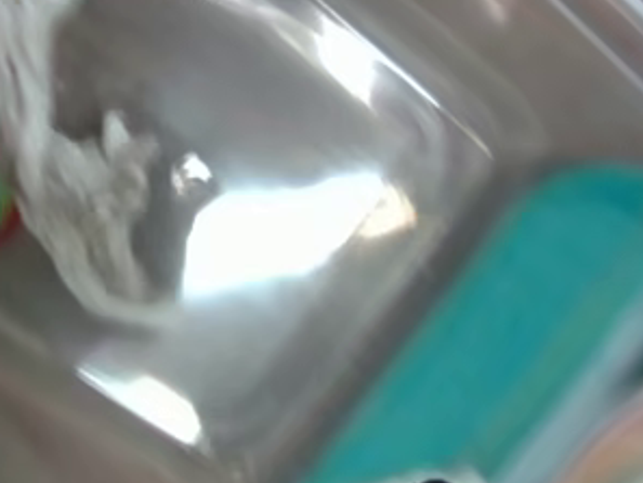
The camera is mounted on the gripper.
Prompt: Which has the lower depth value, the point at (156, 98) or the point at (1, 209)?
Response: the point at (1, 209)

Prompt: what is distance of the point at (22, 295) to the camera
Response: about 239 millimeters

Prompt: Roughly how far is the point at (455, 436) from the point at (204, 343) in the actual scene?
Response: about 108 millimeters

Prompt: How far back from the lens is the point at (414, 453)?
Response: about 288 millimeters

Prompt: Next, the distance between the point at (321, 107) and the point at (414, 453).
Response: about 139 millimeters

